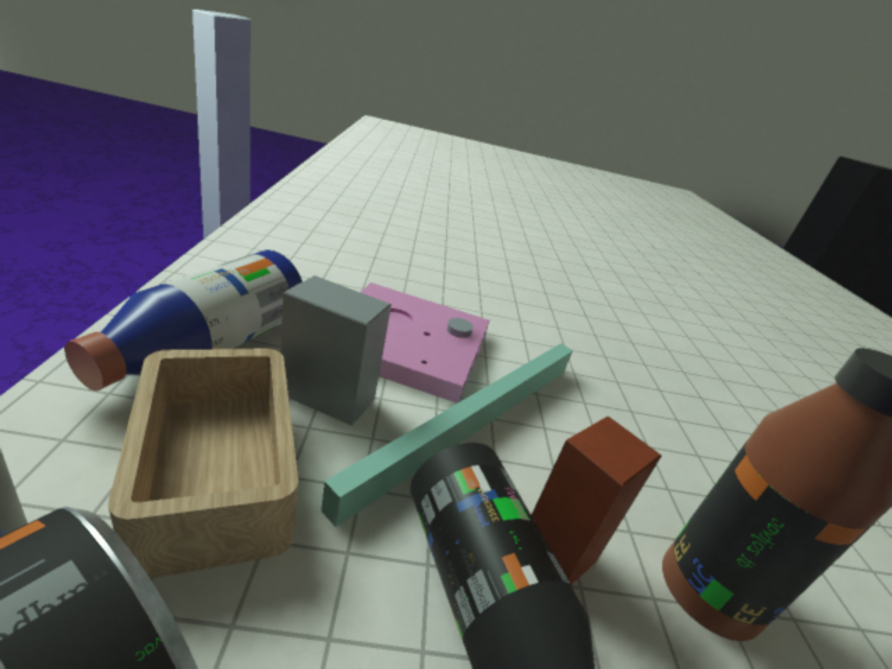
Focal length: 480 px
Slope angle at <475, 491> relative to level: 15°
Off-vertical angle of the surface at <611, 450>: 90°
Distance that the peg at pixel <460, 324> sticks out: 7 mm
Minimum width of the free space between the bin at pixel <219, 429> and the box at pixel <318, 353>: 7 mm
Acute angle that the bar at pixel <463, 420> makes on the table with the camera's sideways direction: 48°
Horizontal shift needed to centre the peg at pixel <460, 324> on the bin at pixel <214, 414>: 210 mm
